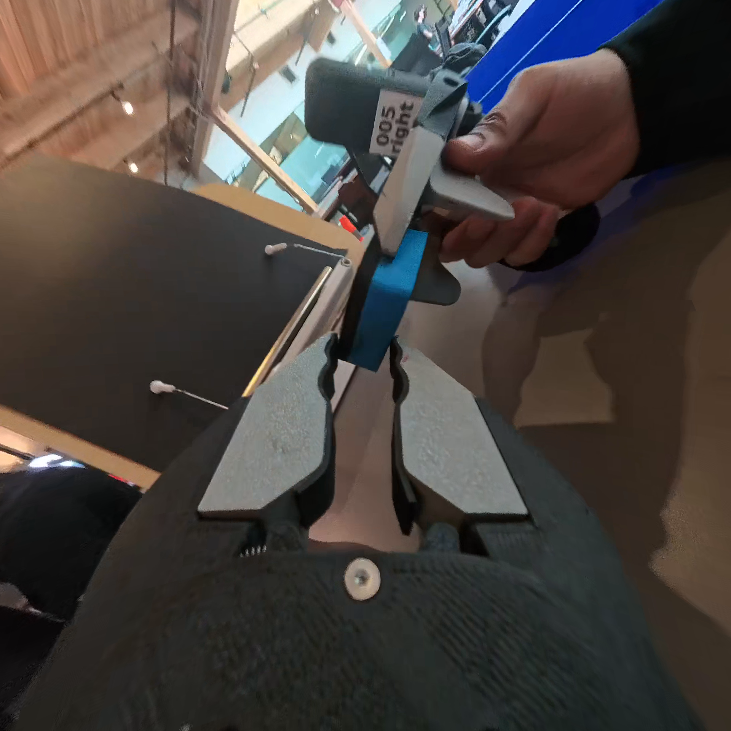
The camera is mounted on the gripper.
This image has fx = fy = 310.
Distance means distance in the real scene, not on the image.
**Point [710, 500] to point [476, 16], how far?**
I'd say 249.1 inches.

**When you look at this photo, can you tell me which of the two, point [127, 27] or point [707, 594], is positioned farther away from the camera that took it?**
I think point [127, 27].

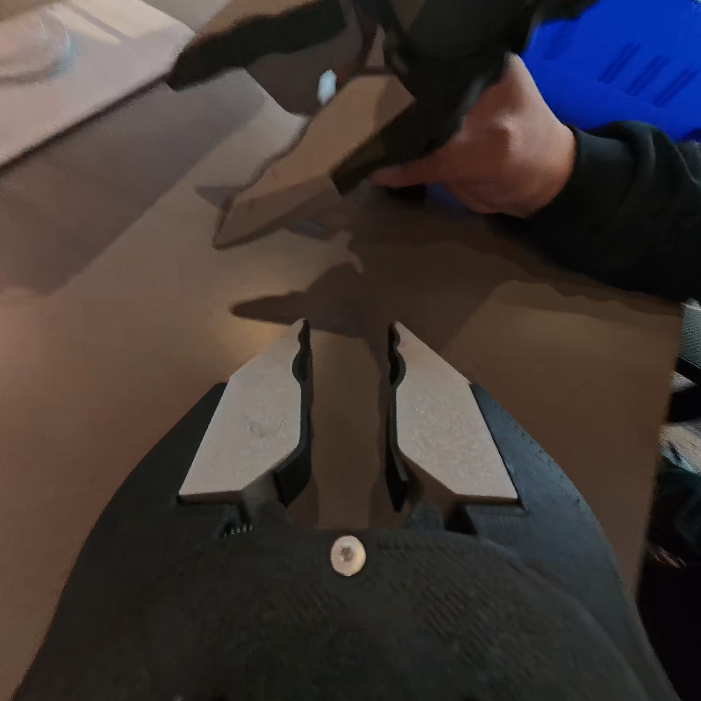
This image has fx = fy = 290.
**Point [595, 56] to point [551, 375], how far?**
I'd say 9.6 inches.

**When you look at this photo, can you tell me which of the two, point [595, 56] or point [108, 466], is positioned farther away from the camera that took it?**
I think point [595, 56].

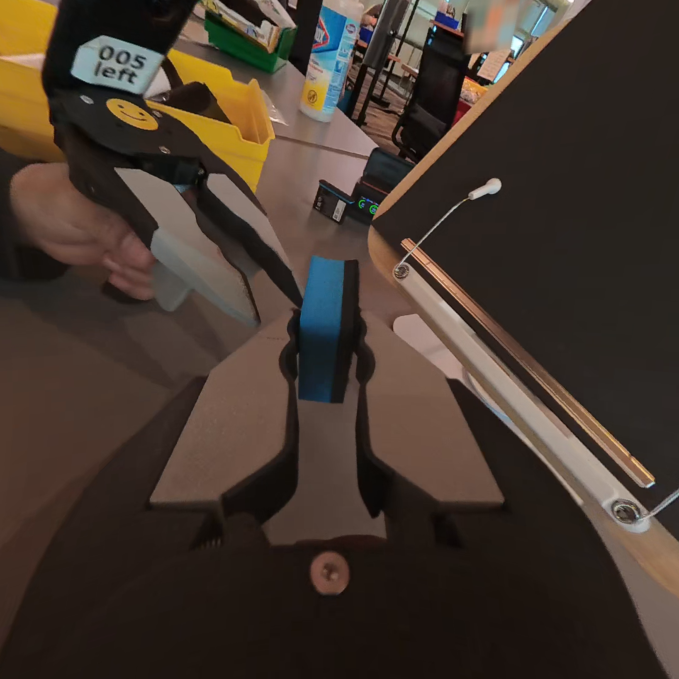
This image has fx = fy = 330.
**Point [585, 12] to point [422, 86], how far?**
I'd say 103.2 inches.

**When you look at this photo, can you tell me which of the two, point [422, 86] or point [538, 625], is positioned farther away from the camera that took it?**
I think point [422, 86].

